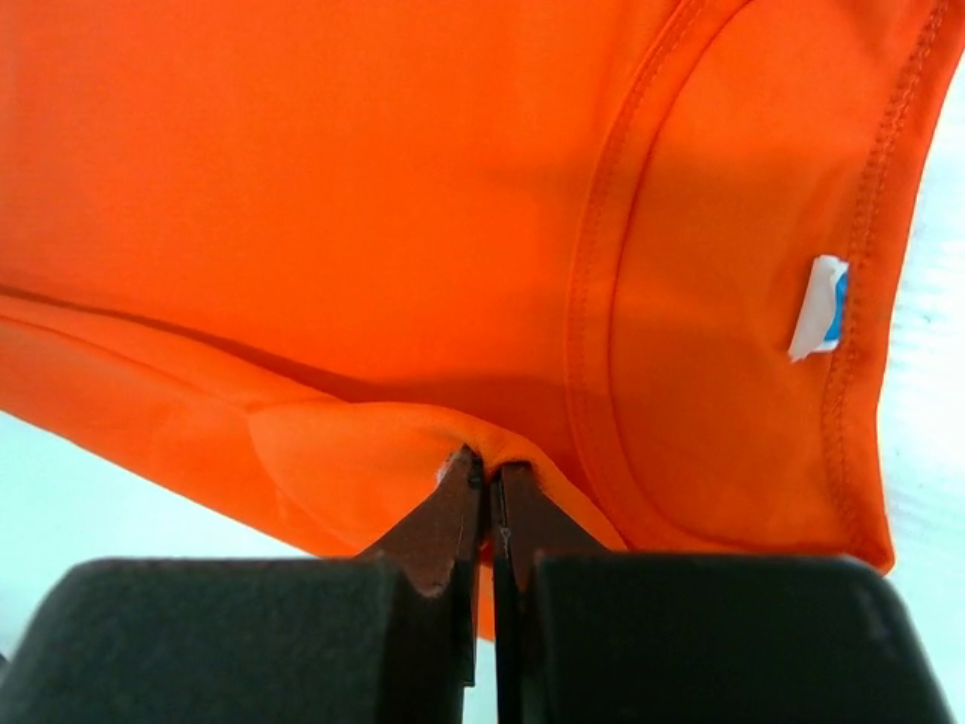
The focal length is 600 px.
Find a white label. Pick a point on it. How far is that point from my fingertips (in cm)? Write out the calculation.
Where the fingertips would meet: pixel (481, 459), depth ~ 14.9 cm
White label: pixel (822, 302), depth ~ 15.7 cm
Ahead = object depth - fingertip depth = 15.7 - 14.9 = 0.8 cm
Right of the fingertips ~ 9.1 cm
Down from the fingertips ~ -4.0 cm
Straight-line distance = sqrt(ahead**2 + right**2 + down**2) = sqrt(0.8**2 + 9.1**2 + (-4.0)**2) = 10.0 cm
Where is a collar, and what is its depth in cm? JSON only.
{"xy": [603, 302], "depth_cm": 18.7}
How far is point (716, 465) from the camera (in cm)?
17.6
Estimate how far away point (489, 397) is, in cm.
21.4
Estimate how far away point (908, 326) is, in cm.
14.8
